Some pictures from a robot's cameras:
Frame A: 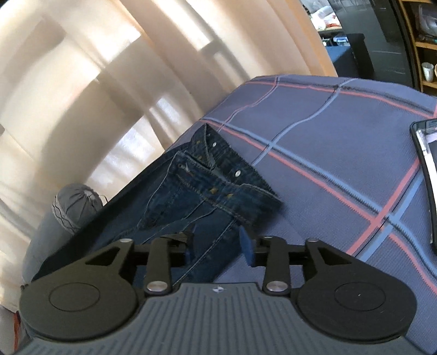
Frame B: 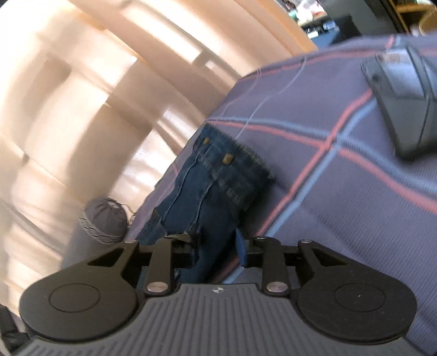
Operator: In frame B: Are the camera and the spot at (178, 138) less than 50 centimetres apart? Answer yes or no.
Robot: no
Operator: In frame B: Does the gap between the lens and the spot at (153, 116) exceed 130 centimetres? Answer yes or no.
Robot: no
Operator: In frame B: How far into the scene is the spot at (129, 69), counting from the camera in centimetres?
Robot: 46.3
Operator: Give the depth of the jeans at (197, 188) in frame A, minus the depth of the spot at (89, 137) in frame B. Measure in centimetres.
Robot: -26.0
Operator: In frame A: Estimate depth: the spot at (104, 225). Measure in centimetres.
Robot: 43.1
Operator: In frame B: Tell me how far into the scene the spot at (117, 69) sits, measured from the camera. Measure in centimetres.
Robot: 45.0
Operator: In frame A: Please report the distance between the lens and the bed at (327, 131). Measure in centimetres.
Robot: 21.5
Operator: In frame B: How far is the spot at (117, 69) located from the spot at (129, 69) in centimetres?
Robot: 3.6
